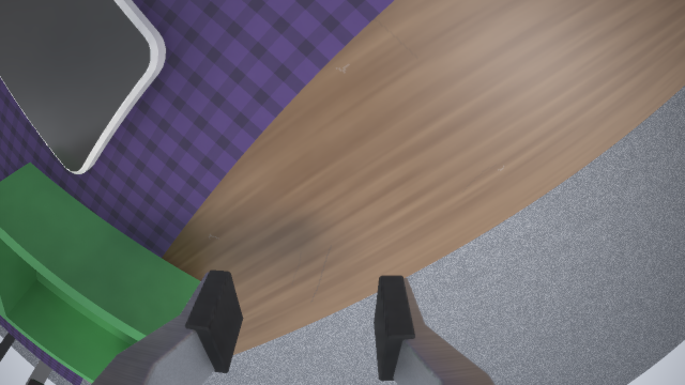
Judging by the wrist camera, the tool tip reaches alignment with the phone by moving up.
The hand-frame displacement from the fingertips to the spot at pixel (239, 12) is 0.02m to the left, 0.08m up and 0.04m forward.
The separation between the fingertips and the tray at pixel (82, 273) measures 0.09m.
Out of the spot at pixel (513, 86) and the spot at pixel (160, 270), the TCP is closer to the spot at pixel (160, 270).
